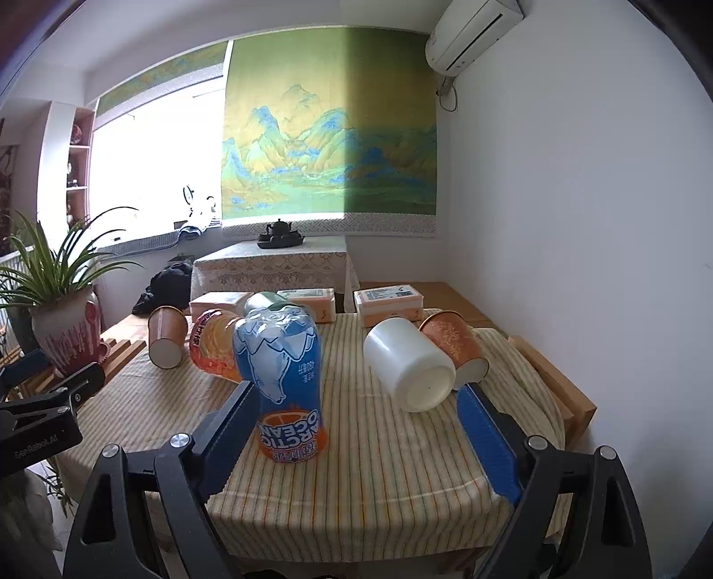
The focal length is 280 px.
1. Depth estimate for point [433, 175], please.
66.7 in
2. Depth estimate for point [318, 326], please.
19.3 in
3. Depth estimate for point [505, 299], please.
46.8 in
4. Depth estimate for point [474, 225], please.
56.9 in
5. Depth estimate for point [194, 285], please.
44.8 in
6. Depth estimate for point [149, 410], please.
9.7 in
